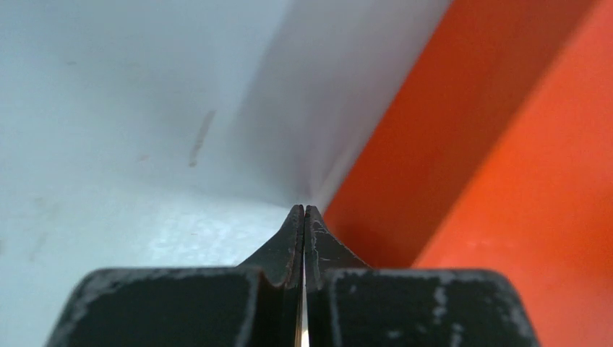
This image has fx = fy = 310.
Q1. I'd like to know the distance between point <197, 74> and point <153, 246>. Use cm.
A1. 7.7 cm

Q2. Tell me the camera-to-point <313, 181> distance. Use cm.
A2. 15.1 cm

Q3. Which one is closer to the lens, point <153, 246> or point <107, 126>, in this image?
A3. point <107, 126>

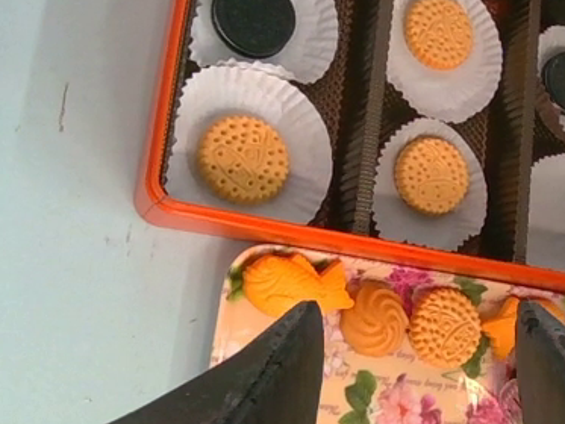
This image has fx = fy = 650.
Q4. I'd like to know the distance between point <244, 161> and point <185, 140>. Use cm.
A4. 3.1 cm

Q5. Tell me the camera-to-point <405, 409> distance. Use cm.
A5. 37.6 cm

